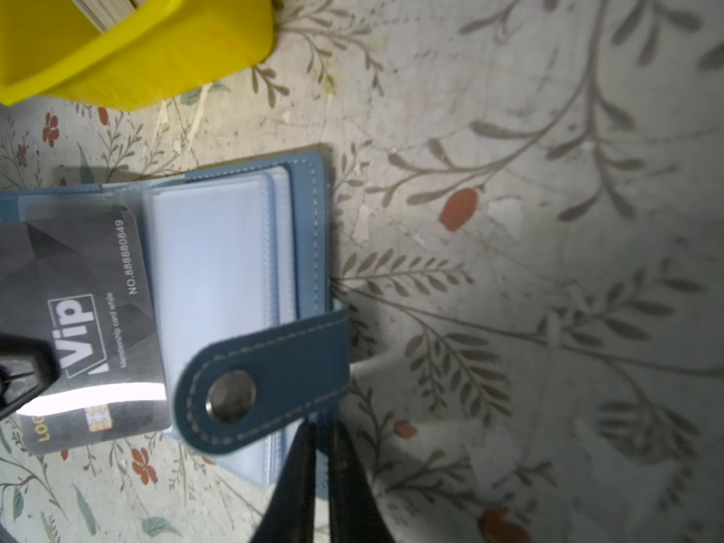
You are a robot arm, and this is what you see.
[request] Does the yellow tray at (182, 42) appear on the right-hand side relative to the gripper?
[reply] no
[request] What about the black VIP credit card at (62, 270), within 0.21 m of the jaw tips?
[reply] yes
